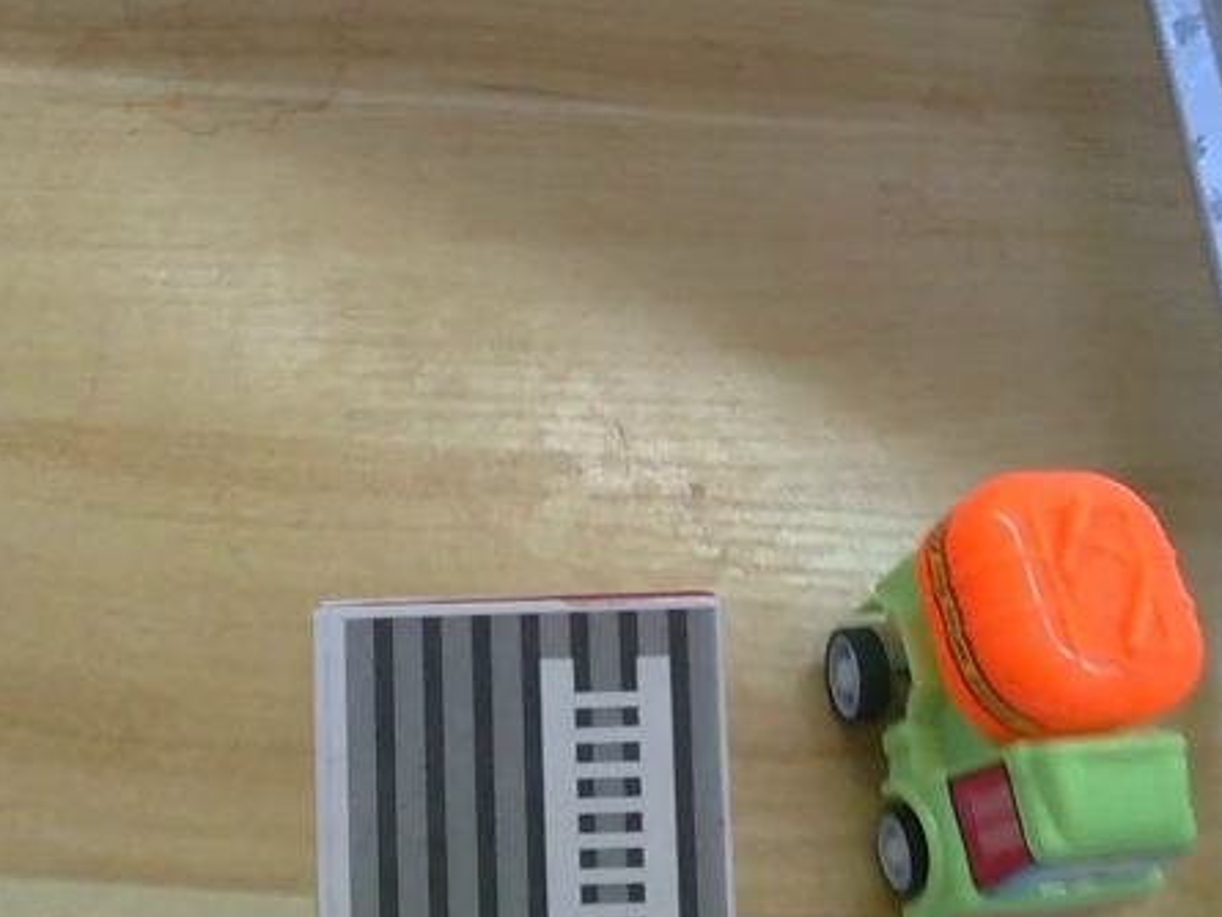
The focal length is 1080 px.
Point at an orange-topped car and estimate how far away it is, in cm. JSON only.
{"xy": [1025, 649], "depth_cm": 11.3}
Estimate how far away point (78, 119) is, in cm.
18.3
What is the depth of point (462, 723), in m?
0.068
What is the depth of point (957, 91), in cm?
19.1
